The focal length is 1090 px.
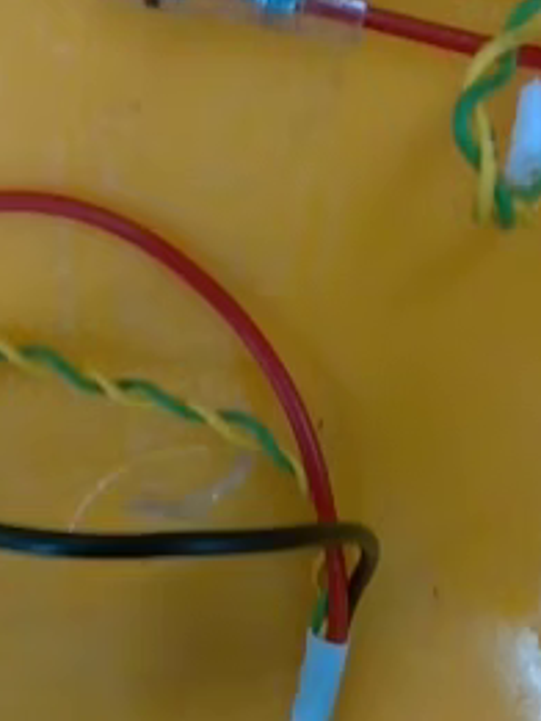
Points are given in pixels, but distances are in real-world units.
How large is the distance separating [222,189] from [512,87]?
0.027 m

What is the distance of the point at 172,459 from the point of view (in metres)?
0.111

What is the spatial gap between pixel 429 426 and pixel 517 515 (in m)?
0.014

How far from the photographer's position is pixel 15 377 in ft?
0.351

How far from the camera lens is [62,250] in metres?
0.101

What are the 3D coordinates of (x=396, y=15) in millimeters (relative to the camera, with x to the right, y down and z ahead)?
(10, -28, 88)

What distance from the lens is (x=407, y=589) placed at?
11.7 centimetres

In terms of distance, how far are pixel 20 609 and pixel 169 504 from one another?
0.022m

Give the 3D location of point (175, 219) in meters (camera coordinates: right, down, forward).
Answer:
(-0.009, -0.013, 0.099)

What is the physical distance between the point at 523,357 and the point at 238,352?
0.089ft

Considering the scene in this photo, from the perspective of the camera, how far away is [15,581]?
118 mm

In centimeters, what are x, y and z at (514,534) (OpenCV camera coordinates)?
(2.5, 1.8, 11.3)

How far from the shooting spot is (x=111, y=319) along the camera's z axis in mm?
104

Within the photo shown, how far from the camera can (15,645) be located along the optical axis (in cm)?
12.2

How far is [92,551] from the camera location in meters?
0.115

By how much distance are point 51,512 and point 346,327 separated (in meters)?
0.037

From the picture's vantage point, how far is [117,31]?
92 millimetres
